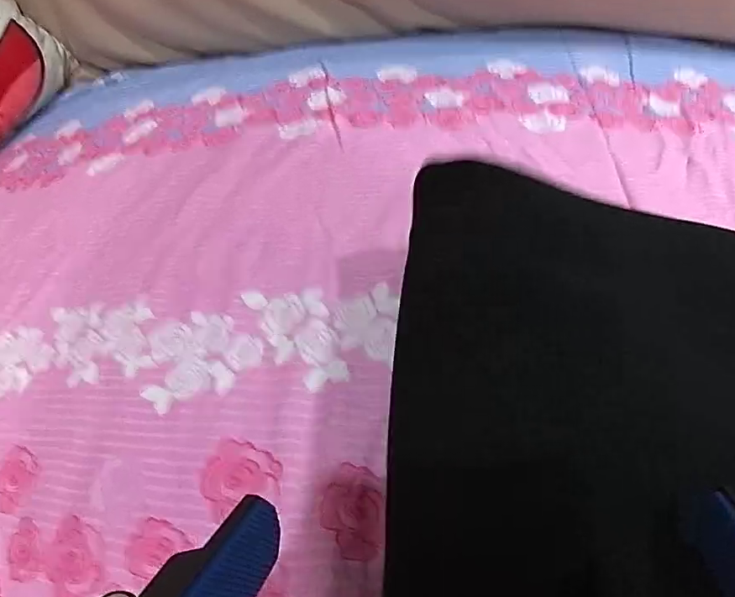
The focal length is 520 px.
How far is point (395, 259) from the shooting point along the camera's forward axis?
267 mm

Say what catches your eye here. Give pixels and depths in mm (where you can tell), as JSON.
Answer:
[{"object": "black pants", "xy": [664, 400]}, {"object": "pink floral bedsheet", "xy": [94, 267], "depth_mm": 307}]

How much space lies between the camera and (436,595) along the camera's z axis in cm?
12.8

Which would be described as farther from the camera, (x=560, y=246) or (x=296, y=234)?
(x=296, y=234)

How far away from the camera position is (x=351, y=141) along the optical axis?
1.189 ft

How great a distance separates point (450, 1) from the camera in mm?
438

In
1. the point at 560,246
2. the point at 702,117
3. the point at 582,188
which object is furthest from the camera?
the point at 702,117

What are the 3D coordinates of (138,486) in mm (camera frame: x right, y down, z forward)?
(-103, 76, 197)

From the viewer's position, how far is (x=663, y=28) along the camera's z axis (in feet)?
1.375

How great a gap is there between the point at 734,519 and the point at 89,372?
28.0 cm

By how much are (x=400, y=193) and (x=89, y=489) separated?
0.770 ft

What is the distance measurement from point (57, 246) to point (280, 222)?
7.31 inches

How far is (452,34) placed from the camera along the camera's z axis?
1.597ft

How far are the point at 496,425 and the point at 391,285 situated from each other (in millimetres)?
111

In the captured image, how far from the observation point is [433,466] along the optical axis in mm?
154

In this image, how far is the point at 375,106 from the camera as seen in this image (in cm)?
39.9

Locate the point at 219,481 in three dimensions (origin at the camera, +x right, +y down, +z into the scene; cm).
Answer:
(-6.3, 7.1, 19.4)
